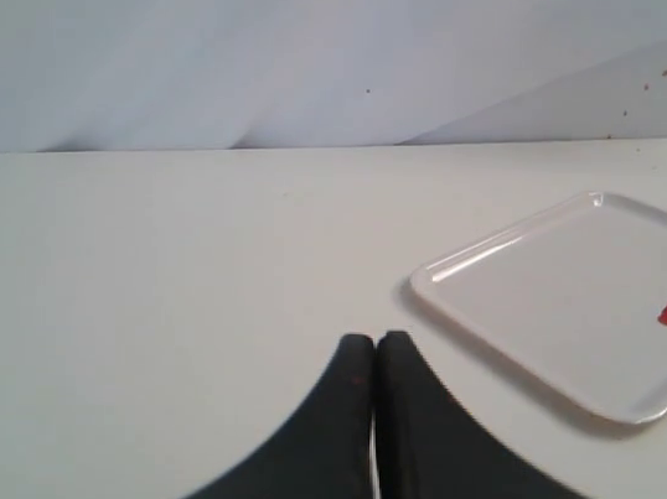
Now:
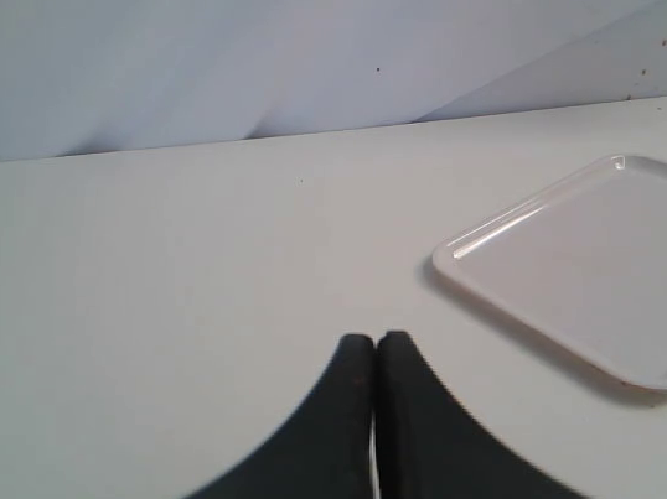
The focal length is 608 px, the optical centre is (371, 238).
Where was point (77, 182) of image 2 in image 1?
[56, 179]
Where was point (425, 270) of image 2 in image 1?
[403, 291]
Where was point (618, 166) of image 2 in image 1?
[595, 202]
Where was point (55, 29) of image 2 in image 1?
[47, 24]
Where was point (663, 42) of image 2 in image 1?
[645, 87]
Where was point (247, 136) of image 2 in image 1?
[233, 146]
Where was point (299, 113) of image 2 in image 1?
[287, 127]
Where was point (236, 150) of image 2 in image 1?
[220, 159]
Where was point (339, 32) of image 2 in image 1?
[332, 51]
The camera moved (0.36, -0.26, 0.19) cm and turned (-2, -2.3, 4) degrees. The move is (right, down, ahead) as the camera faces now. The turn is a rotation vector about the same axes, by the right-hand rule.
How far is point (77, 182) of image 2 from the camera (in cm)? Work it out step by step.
In image 1: (56, 179)
Lens distortion: small
Corrected for the turn = (56, 179) rotated by (2, 2.3, -4) degrees = (81, 180)
Parallax in x = 81 - 77 = 4 px, too small to triangulate
Depth ~ 63.0 cm
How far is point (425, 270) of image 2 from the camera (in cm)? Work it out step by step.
In image 1: (403, 291)
Lens distortion: small
Corrected for the turn = (403, 291) rotated by (2, 2.3, -4) degrees = (430, 267)
Parallax in x = 430 - 425 = 5 px, too small to triangulate
Depth ~ 44.1 cm
